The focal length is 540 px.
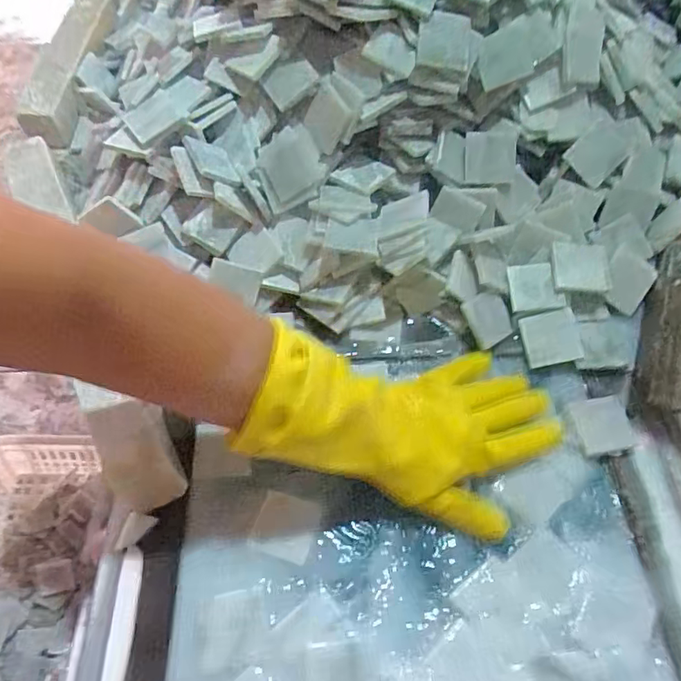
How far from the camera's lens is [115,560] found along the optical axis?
438mm

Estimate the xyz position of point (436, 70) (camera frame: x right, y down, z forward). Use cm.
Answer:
(8.4, -23.6, 47.1)

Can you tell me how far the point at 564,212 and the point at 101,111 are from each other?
21.22 inches

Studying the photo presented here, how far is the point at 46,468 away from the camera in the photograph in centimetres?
100.3

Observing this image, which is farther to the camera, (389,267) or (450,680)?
(389,267)

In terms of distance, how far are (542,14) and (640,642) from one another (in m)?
0.515

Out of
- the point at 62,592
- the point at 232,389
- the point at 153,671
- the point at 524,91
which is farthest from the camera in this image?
the point at 62,592

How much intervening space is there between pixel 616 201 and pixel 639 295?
0.307 feet

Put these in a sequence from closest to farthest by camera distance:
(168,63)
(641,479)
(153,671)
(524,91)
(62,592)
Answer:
1. (153,671)
2. (641,479)
3. (524,91)
4. (168,63)
5. (62,592)

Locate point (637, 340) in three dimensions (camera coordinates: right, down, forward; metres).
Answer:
(0.280, 0.000, 0.508)

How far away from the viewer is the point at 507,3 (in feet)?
1.523

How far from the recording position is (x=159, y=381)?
1.104 ft

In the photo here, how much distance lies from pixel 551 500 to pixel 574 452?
47 millimetres

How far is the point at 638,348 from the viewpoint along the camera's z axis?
494mm

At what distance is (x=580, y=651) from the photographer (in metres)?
0.388

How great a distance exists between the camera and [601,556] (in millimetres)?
425

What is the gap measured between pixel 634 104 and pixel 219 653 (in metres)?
0.600

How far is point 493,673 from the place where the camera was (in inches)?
15.06

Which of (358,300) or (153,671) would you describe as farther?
(358,300)

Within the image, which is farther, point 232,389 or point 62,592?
point 62,592

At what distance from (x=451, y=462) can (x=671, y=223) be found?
32.1 centimetres

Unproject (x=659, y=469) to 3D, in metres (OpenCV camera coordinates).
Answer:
(0.269, 0.109, 0.453)

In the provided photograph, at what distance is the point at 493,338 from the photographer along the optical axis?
1.691 ft
